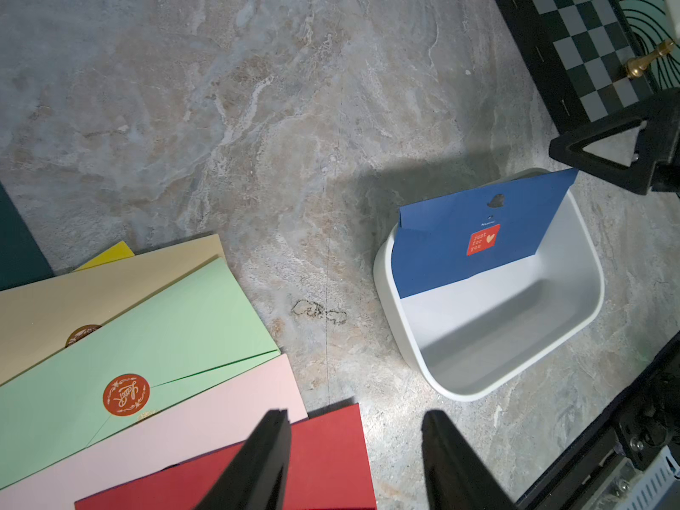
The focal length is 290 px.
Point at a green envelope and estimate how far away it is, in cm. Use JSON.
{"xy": [191, 337], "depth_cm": 24.6}
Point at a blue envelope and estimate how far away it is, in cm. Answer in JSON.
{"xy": [463, 232], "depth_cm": 27.5}
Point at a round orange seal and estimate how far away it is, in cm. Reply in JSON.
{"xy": [126, 394], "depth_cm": 23.0}
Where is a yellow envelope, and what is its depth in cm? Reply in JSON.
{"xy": [109, 287], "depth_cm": 23.6}
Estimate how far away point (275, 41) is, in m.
0.313
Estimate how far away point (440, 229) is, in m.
0.259
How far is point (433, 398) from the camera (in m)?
0.304
